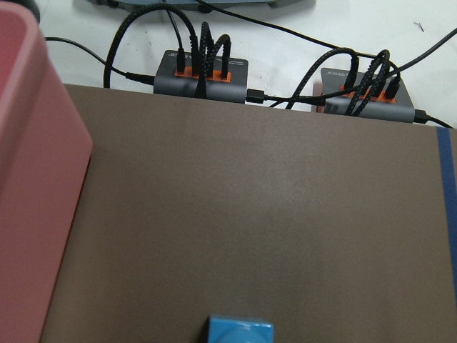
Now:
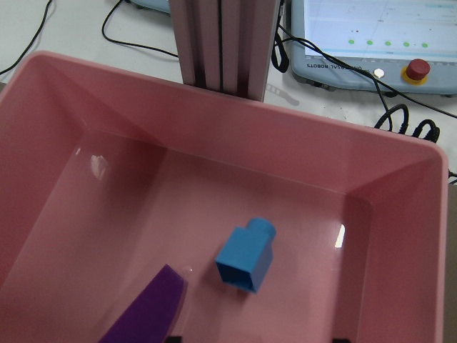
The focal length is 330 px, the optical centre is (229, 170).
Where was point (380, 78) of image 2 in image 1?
out of view
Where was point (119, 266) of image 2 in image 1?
out of view
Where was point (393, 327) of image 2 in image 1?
out of view
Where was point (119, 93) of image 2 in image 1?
out of view
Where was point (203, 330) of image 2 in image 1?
out of view
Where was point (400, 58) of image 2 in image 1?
out of view
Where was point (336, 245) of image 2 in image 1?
hidden
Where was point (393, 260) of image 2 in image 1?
[39, 215]
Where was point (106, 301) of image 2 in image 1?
out of view
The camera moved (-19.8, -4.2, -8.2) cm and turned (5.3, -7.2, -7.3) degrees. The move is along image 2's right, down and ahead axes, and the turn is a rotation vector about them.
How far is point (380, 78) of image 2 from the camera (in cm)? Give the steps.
In image 1: out of view, so can't triangulate
Estimated depth: about 48.0 cm
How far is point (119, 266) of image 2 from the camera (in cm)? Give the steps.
In image 1: out of view, so can't triangulate
Estimated depth: about 29.2 cm
